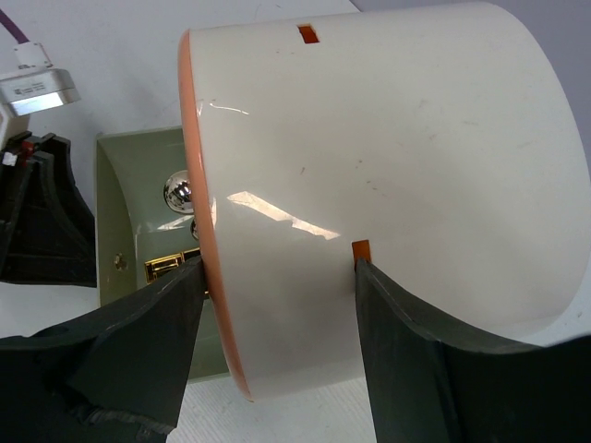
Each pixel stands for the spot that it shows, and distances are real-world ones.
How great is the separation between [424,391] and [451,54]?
0.468ft

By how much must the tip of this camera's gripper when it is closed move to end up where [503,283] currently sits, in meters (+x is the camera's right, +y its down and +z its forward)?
(0.093, 0.007, 0.000)

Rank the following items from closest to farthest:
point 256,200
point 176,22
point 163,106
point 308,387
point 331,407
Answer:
point 256,200 < point 308,387 < point 331,407 < point 163,106 < point 176,22

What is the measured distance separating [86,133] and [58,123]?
0.117 feet

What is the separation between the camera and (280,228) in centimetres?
13.2

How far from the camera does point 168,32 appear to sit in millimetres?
447

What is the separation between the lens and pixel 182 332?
0.116 meters

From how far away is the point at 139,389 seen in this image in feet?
0.281

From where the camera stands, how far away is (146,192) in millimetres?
352

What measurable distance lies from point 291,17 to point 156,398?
483mm

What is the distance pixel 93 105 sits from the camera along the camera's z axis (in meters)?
0.419

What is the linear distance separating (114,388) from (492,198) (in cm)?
14.3

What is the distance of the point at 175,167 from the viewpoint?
13.31 inches

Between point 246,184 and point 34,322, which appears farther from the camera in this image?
point 34,322

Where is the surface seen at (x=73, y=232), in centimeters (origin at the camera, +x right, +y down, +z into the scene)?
(-17.7, 0.4, 28.5)

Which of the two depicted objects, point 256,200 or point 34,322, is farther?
point 34,322

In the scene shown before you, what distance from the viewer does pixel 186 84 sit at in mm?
140

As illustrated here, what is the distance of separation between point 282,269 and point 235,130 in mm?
55

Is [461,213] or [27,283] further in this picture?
[27,283]

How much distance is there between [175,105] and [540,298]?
40.5 centimetres

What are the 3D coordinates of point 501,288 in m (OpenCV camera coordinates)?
(0.086, 0.026, 0.150)

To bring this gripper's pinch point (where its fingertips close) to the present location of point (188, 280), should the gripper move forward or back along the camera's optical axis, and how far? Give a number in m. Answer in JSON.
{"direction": "back", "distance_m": 0.027}

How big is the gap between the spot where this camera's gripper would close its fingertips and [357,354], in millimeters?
51

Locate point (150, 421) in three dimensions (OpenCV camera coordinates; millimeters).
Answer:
(-37, 50, 92)

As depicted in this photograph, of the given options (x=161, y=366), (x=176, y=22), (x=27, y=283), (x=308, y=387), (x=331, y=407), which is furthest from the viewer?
(x=176, y=22)

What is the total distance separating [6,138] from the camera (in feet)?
0.812

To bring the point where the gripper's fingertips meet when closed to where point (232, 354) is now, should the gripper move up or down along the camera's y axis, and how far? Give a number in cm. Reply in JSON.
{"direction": "down", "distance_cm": 3.4}
